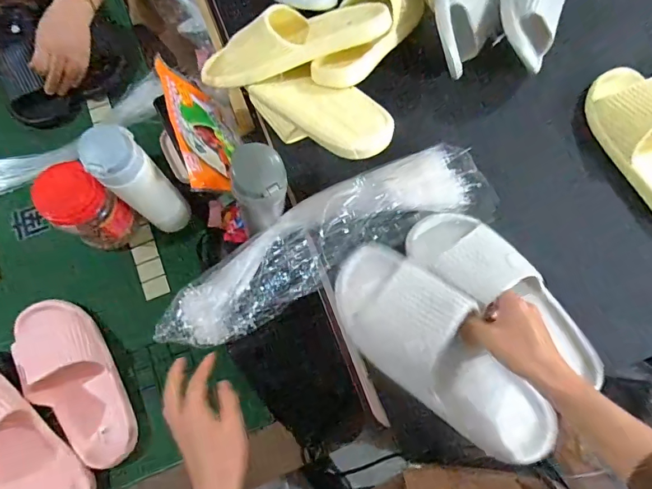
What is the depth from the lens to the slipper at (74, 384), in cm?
61.1
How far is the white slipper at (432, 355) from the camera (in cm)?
47.4
